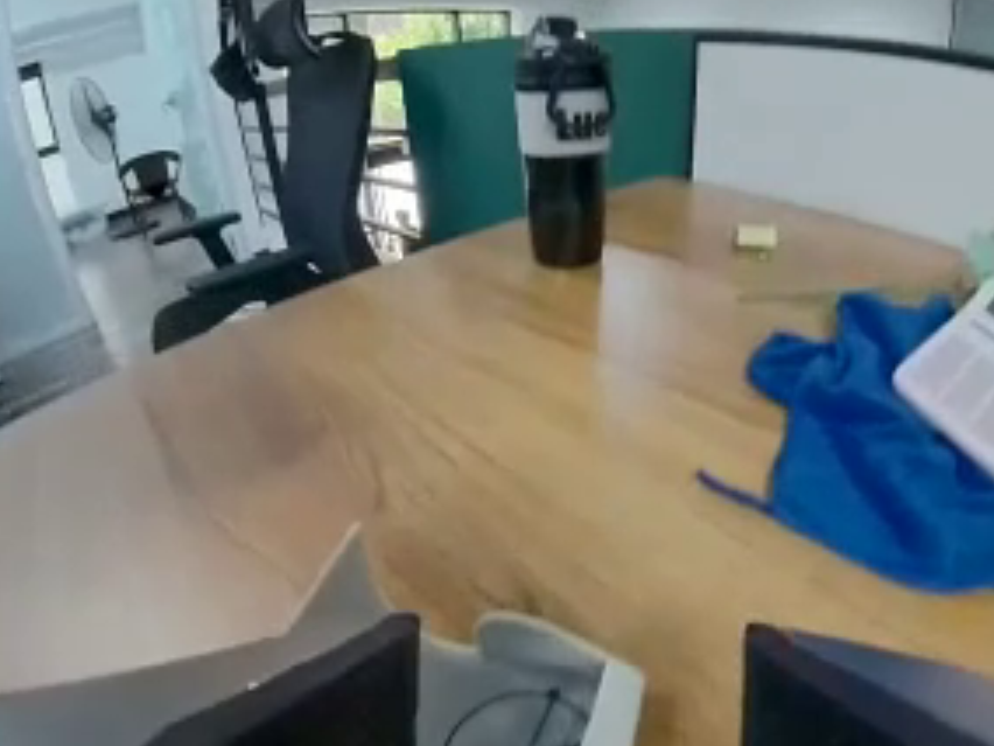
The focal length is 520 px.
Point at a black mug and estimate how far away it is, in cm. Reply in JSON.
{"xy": [565, 103], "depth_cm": 39.9}
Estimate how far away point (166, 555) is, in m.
0.213
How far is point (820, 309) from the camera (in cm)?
41.7
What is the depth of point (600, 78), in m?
0.395
